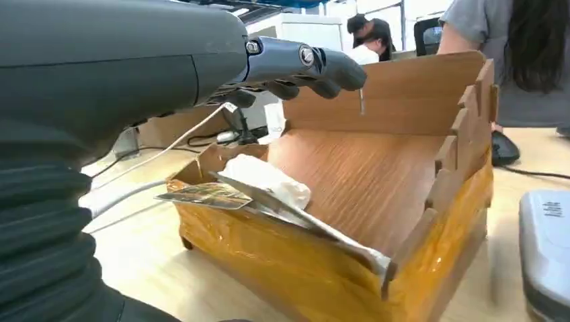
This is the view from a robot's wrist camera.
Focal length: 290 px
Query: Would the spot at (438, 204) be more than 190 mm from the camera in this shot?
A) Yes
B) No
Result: B
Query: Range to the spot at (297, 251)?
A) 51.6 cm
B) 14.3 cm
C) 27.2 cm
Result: B
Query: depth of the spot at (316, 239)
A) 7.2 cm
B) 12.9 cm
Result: B
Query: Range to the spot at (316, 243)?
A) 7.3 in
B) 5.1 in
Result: B
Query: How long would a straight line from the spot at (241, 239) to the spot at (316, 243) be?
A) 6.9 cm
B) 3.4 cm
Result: A
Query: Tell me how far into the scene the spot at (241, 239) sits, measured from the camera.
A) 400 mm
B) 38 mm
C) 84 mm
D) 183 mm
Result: D
